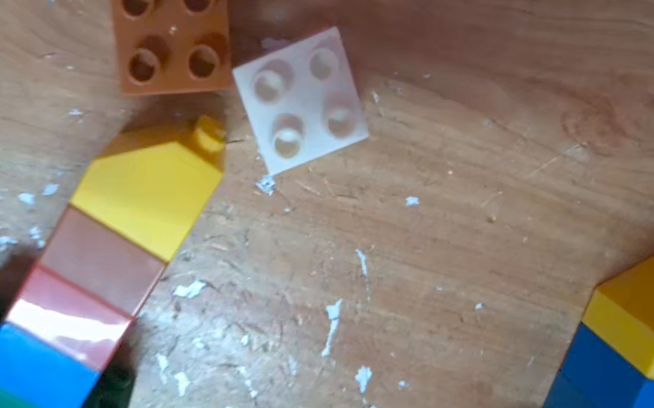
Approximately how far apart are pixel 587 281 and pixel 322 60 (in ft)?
0.423

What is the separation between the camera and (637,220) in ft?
0.647

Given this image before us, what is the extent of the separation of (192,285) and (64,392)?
0.051m

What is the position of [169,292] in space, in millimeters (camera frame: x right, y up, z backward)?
(-57, -29, -175)

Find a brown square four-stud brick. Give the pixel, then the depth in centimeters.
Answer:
(171, 32), 13.1 centimeters

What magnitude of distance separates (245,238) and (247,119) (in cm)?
3.9

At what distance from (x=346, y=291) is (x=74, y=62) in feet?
0.385

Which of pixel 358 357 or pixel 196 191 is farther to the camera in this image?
pixel 358 357

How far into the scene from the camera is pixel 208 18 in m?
0.132

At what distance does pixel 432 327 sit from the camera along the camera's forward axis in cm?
19.7

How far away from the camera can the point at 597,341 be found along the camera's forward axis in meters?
0.197

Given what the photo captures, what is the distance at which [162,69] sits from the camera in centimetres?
13.3

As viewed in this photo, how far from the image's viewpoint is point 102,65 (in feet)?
0.485

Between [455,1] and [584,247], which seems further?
[584,247]

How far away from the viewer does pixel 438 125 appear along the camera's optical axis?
174 mm

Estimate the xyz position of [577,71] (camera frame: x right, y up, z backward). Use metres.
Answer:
(0.081, 0.042, -0.177)

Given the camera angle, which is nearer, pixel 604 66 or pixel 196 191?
pixel 196 191

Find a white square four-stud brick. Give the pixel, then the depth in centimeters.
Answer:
(301, 99), 14.2 centimeters

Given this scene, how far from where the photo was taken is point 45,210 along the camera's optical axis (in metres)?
0.158
